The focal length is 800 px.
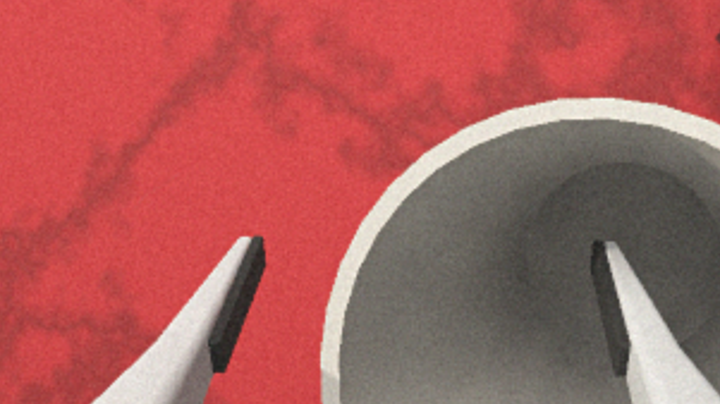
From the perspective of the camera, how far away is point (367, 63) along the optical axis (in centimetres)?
23.8

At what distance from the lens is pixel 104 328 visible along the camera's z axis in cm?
28.0

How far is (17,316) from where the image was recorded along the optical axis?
0.292 meters

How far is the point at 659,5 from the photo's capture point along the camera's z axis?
20.6cm

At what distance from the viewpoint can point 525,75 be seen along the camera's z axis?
0.726 ft

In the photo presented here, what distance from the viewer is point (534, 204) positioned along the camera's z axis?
0.211m

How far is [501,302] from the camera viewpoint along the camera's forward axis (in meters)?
0.200

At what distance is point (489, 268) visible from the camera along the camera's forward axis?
0.194 m
